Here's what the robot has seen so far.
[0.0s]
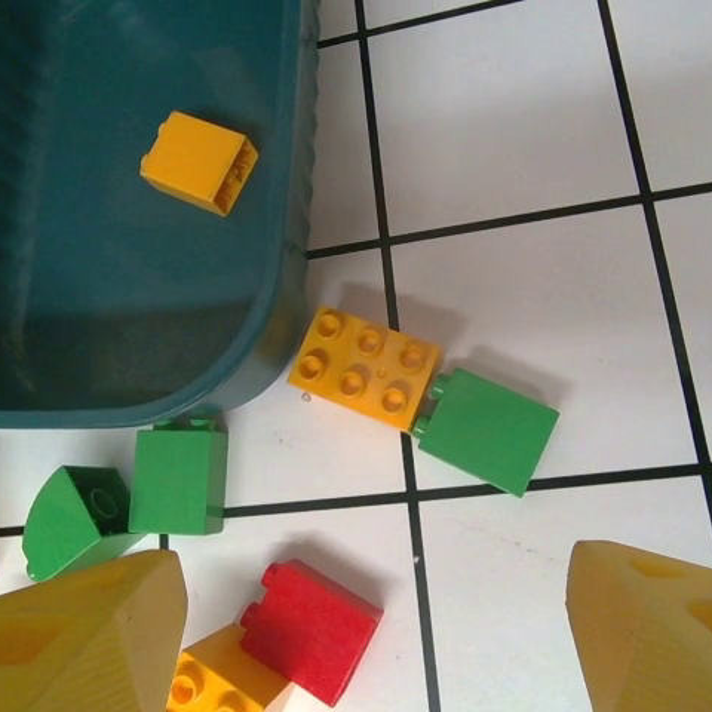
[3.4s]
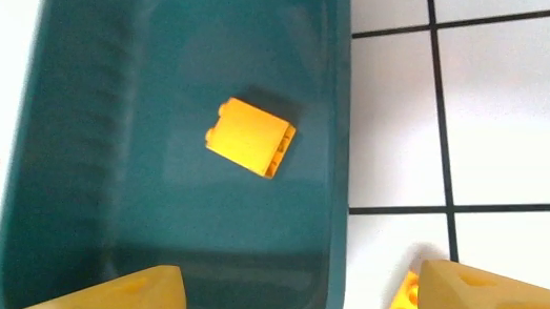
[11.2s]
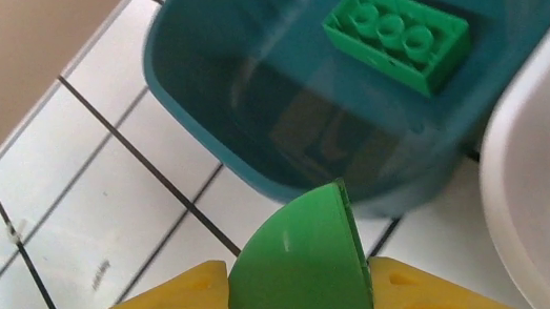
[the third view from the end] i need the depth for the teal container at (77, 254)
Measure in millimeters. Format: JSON {"answer_mm": 262}
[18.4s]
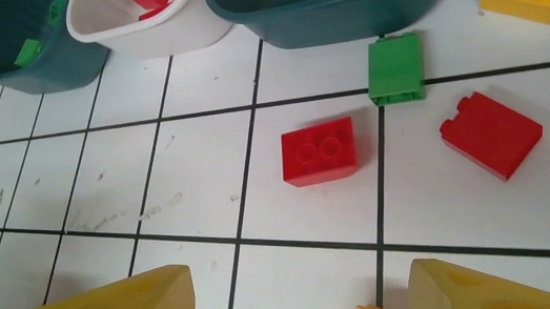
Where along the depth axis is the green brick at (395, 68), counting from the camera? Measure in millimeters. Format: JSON {"answer_mm": 252}
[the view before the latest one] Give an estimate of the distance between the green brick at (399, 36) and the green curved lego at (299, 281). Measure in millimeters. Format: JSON {"answer_mm": 142}
